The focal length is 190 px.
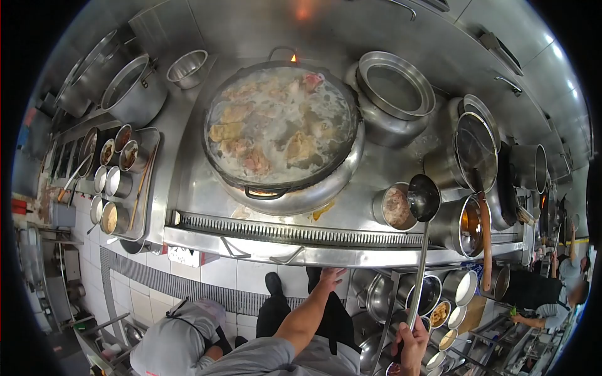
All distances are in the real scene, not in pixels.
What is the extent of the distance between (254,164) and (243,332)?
136.1 centimetres

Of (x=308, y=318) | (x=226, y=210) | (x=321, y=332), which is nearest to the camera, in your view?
(x=308, y=318)

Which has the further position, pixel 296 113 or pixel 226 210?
pixel 226 210

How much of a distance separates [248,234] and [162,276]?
1.25 meters

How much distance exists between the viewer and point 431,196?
498 millimetres

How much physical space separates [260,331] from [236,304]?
0.84 meters

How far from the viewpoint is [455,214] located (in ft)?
1.67

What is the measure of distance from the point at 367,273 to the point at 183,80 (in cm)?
131.8

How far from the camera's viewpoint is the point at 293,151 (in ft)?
1.55

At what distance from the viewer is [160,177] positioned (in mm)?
539

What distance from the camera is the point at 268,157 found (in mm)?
478

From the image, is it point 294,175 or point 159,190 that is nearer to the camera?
point 294,175

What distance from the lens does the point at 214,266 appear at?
1.24 metres

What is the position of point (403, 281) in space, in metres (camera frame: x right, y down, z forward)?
(0.353, 0.293, 0.597)

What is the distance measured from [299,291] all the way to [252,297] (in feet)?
1.27

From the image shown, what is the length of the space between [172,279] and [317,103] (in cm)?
158.2

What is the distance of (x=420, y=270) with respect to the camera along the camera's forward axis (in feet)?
1.27

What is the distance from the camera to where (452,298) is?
22.05 inches

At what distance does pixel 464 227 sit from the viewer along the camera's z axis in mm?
561

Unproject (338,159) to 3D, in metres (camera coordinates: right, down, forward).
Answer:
(0.082, -0.108, 0.494)

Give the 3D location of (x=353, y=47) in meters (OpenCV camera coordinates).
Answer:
(0.195, -0.649, 0.608)

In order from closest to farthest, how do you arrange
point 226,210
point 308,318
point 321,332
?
1. point 308,318
2. point 321,332
3. point 226,210

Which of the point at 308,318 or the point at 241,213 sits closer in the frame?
the point at 308,318
